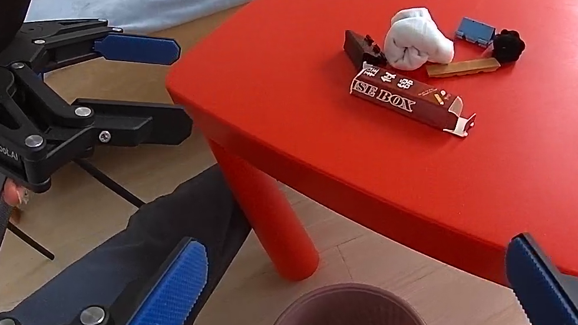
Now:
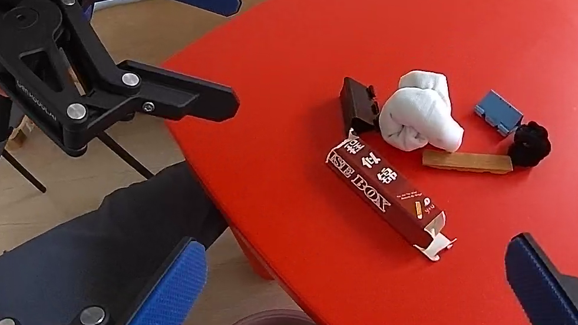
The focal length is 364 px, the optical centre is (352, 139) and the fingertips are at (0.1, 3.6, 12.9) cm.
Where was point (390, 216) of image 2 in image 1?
[416, 112]
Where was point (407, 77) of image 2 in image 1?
[397, 15]
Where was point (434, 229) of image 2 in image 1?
[456, 111]
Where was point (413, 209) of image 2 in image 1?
[434, 99]
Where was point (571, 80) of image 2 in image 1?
[528, 3]
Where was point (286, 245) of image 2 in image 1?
[337, 157]
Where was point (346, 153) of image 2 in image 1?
[366, 77]
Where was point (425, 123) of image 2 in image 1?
[423, 39]
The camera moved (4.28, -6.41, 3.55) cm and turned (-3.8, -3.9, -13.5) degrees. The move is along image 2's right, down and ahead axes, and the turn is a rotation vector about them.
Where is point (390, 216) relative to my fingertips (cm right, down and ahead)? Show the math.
In image 1: (416, 112)
Lens distortion: small
Corrected for the turn = (416, 112) rotated by (3.8, 3.9, 13.5) degrees = (450, 106)
Shift in y = 106 - 216 = -110 px
Pixels from centre = 106 - 139 = -33 px
Depth = (focal length * move down - pixels from centre * move ahead) / shift = (364 * (-6.41) - (-33) * 3.55) / (-110) = (-2333.24 - (-117.15)) / (-110) = -2216.09 / (-110) = 20.1 cm
Right of the camera = (x - centre x) * depth / focal length = (390 - 352) * 20.1 / 364 = 2.1 cm
Down from the camera = (y - centre y) * depth / focal length = (216 - 139) * 20.1 / 364 = 4.3 cm
From the fingertips = (right, down, depth) - fingertips = (2.1, 4.3, 20.1) - (0.1, 3.6, 12.9) = (2.0, 0.7, 7.2) cm
Would the fingertips close on that exact spot? no
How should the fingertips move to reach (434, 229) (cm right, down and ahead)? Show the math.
In image 1: (456, 111)
Lens distortion: small
Corrected for the turn = (456, 111) rotated by (3.8, 3.9, 13.5) degrees = (490, 115)
Shift in y = 115 - 229 = -114 px
Pixels from centre = 115 - 139 = -24 px
Depth = (focal length * move down - pixels from centre * move ahead) / shift = (364 * (-6.41) - (-24) * 3.55) / (-114) = (-2333.24 - (-85.2)) / (-114) = -2248.04 / (-114) = 19.7 cm
Right of the camera: about 4.6 cm
Down from the camera: about 5.1 cm
From the fingertips = (right, down, depth) - fingertips = (4.6, 5.1, 19.7) - (0.1, 3.6, 12.9) = (4.5, 1.5, 6.8) cm
Would the fingertips close on that exact spot? no
